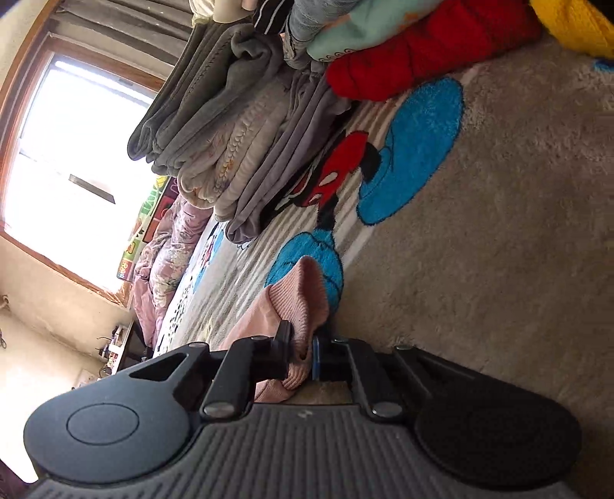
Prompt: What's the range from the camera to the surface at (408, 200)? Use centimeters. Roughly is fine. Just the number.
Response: 13

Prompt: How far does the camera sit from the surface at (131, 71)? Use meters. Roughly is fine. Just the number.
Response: 1.22

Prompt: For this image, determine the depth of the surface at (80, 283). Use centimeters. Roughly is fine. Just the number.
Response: 166

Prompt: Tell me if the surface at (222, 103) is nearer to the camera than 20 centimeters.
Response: no

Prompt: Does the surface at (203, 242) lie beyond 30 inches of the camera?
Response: yes

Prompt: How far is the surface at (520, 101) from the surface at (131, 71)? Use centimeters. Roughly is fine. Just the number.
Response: 193

